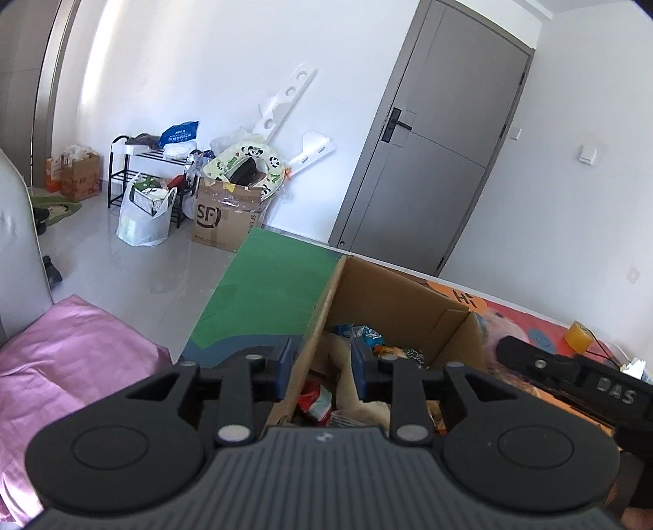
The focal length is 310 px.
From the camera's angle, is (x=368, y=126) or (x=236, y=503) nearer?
(x=236, y=503)

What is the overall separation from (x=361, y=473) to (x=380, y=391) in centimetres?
5.3

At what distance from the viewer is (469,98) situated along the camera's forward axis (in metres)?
1.55

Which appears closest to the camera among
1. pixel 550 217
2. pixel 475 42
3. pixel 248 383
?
pixel 248 383

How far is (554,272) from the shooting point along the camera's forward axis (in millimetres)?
1077

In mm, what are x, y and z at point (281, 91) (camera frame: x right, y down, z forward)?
(-248, -1052, 1538)

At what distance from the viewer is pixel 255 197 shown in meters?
1.58

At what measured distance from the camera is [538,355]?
0.12m

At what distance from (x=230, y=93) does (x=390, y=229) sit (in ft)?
4.54

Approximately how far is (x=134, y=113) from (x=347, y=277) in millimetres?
2161

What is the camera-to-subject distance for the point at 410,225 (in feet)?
6.61

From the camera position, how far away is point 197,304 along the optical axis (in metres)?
1.33

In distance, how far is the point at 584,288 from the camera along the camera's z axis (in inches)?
34.70

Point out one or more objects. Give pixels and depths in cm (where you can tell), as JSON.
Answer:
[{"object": "pink bed cover", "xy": [61, 367]}, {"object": "open cardboard box", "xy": [392, 302], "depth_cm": 30.9}, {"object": "shoe rack", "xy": [156, 155], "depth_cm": 161.6}, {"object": "grey door", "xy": [429, 143], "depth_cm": 172.2}, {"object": "yellow tape roll", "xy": [578, 336], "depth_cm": 54.1}]

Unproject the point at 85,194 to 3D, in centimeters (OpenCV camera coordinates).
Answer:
(-174.8, -57.0, 167.0)

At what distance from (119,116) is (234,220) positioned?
50.06 inches

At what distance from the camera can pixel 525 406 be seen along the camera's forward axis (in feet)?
0.20

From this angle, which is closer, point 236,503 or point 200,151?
point 236,503
